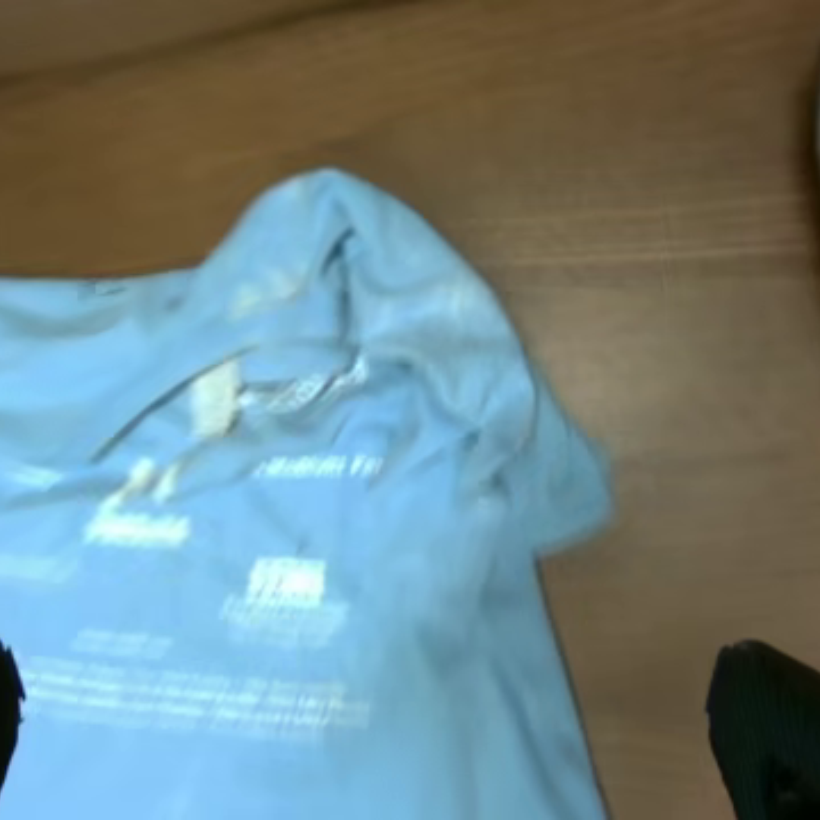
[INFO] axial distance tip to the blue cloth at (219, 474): 269 mm
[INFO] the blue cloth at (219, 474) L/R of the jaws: left
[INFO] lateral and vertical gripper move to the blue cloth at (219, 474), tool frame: 77 mm left, 124 mm down
